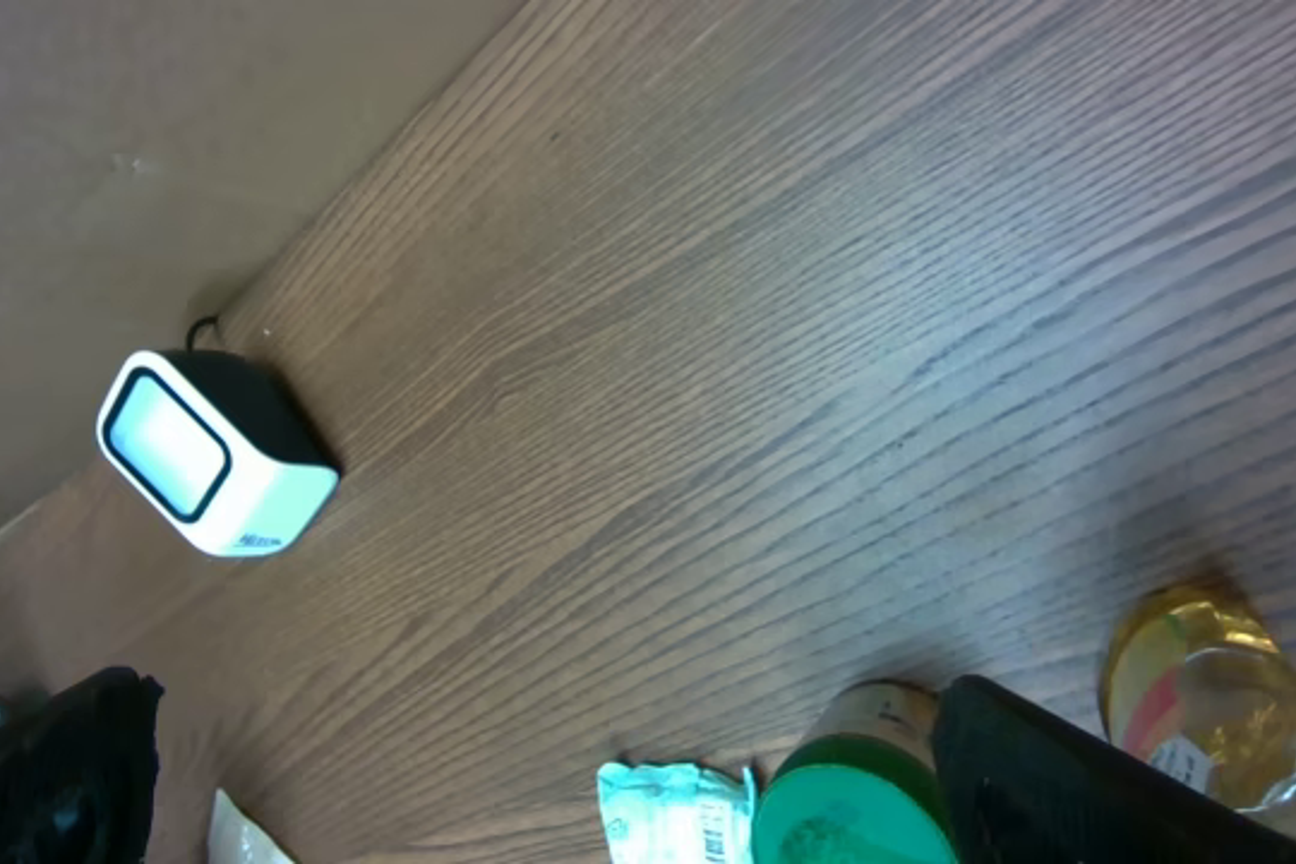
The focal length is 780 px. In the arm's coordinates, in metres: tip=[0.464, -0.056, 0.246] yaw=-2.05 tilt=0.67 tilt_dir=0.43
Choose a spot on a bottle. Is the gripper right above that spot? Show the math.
Bottle: at (1208, 699)
Where the gripper would land: (901, 497)
Error right in the picture ≈ 0.087 m
Error up in the picture ≈ -0.040 m
Picture right, in the arm's axes = (cos(yaw), sin(yaw)) = (cos(-2.05), sin(-2.05)) = (-0.461, -0.887)
Picture up, in the arm's axes = (-sin(yaw), cos(yaw)) = (0.887, -0.461)
Move = error right × picture right + error up × picture up = 0.087 × (-0.461, -0.887) + (-0.040) × (0.887, -0.461) = (-0.076, -0.059) m
Goal = tip + move = (0.464, -0.056) + (-0.076, -0.059) = (0.388, -0.115) m
Distance to move = √((-0.076)² + (-0.059)²) = 0.096 m
Lined up (within 0.02 m)? 0.096 ≥ 0.02, so no
